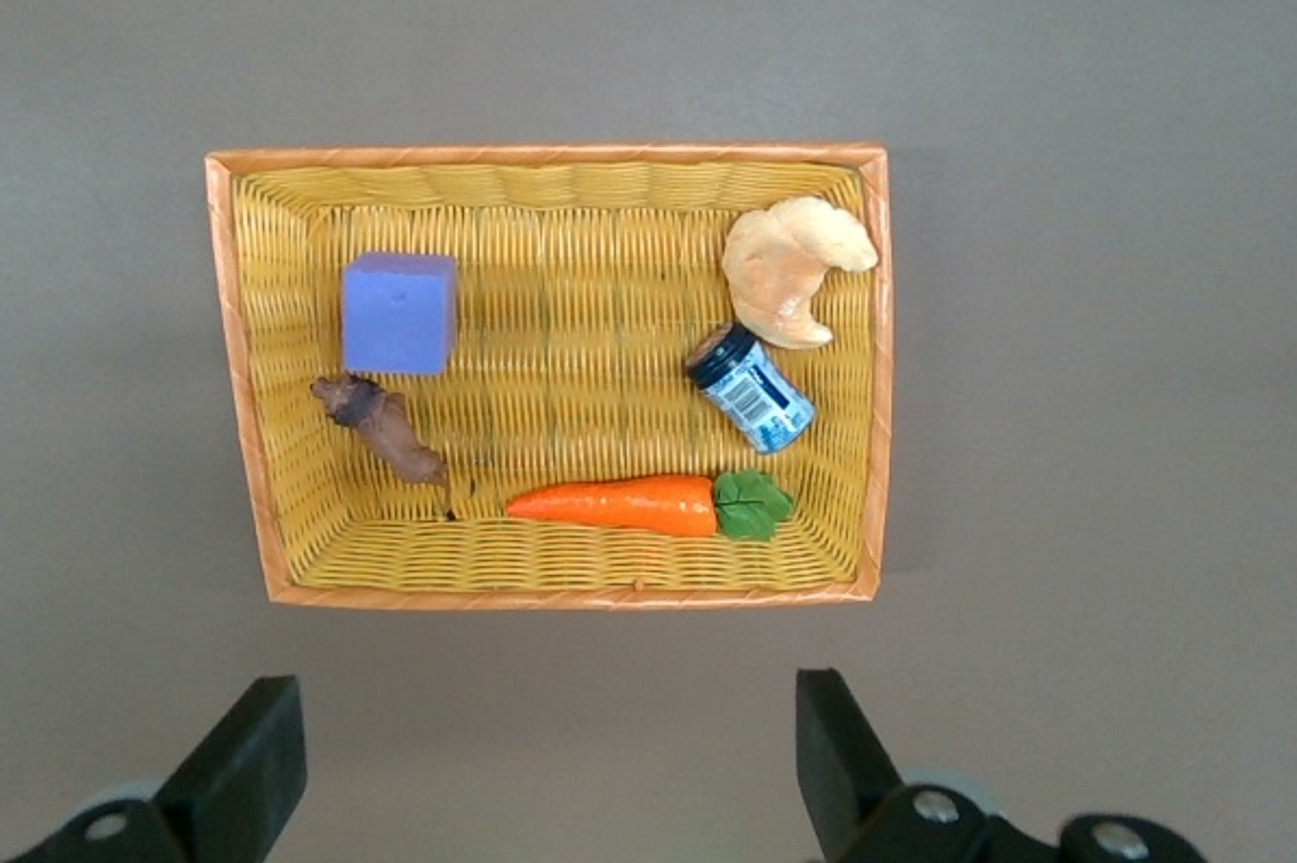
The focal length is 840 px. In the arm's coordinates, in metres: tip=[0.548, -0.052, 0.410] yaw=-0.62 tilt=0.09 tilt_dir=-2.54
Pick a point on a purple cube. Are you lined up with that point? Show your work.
Purple cube: pixel (397, 298)
Going straight down, the gripper lands at: (605, 344)
Error right in the picture ≈ -0.120 m
Error up in the picture ≈ 0.039 m
Picture right, in the arm's axes = (cos(yaw), sin(yaw)) = (cos(-0.62), sin(-0.62)) = (0.814, -0.581)
Picture up, in the arm's axes = (-sin(yaw), cos(yaw)) = (0.581, 0.814)
Move = error right × picture right + error up × picture up = -0.120 × (0.814, -0.581) + 0.039 × (0.581, 0.814) = (-0.075, 0.101) m
Target = tip + move = (0.548, -0.052) + (-0.075, 0.101) = (0.473, 0.049) m
Length of the move = √((-0.075)² + 0.101²) = 0.126 m
Lined up (within 0.02 m)? 0.126 ≥ 0.02, so no
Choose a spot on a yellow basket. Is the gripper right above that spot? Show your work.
Yellow basket: pixel (586, 250)
Going straight down, the gripper lands at: (605, 344)
Error right in the picture ≈ -0.010 m
Error up in the picture ≈ 0.063 m
Picture right, in the arm's axes = (cos(yaw), sin(yaw)) = (cos(-0.62), sin(-0.62)) = (0.814, -0.581)
Picture up, in the arm's axes = (-sin(yaw), cos(yaw)) = (0.581, 0.814)
Move = error right × picture right + error up × picture up = -0.010 × (0.814, -0.581) + 0.063 × (0.581, 0.814) = (0.028, 0.057) m
Target = tip + move = (0.548, -0.052) + (0.028, 0.057) = (0.576, 0.005) m
Length of the move = √(0.028² + 0.057²) = 0.064 m
Lined up (within 0.02 m)? 0.064 ≥ 0.02, so no
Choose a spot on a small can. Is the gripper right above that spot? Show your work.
Small can: pixel (729, 365)
Going straight down, the gripper lands at: (605, 344)
Error right in the picture ≈ 0.078 m
Error up in the picture ≈ -0.007 m
Picture right, in the arm's axes = (cos(yaw), sin(yaw)) = (cos(-0.62), sin(-0.62)) = (0.814, -0.581)
Picture up, in the arm's axes = (-sin(yaw), cos(yaw)) = (0.581, 0.814)
Move = error right × picture right + error up × picture up = 0.078 × (0.814, -0.581) + (-0.007) × (0.581, 0.814) = (0.059, -0.051) m
Target = tip + move = (0.548, -0.052) + (0.059, -0.051) = (0.607, -0.103) m
Length of the move = √(0.059² + (-0.051)²) = 0.078 m
Lined up (within 0.02 m)? 0.078 ≥ 0.02, so no
